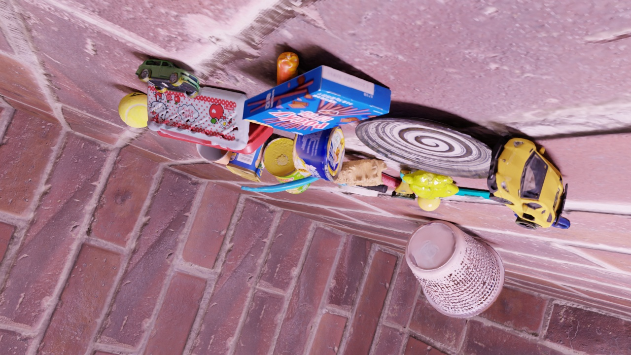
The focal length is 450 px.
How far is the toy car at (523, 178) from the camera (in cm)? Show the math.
Edges: (528, 139), (528, 229)
Physical size parallel to the image plane ≈ 9.3 cm
Size in the image = 229 - 139 = 90 px
Depth = focal length × physical size / size in the image = 450 × 9.3 / 90 = 46.5 cm
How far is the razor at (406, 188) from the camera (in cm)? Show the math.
Edges: (403, 169), (403, 198)
Physical size parallel to the image plane ≈ 4.9 cm
Size in the image = 198 - 169 = 29 px
Depth = focal length × physical size / size in the image = 450 × 4.9 / 29 = 76.0 cm
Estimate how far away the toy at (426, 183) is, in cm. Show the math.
Edges: (401, 178), (459, 190)
Physical size parallel to the image plane ≈ 9.1 cm
Size in the image = √((459 - 401)² + (190 - 178)²) = 59 px
Depth = focal length × physical size / size in the image = 450 × 9.1 / 59 = 69.4 cm
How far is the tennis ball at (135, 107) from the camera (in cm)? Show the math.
Edges: (134, 92), (134, 127)
Physical size parallel to the image plane ≈ 6.6 cm
Size in the image = 127 - 92 = 35 px
Depth = focal length × physical size / size in the image = 450 × 6.6 / 35 = 84.9 cm
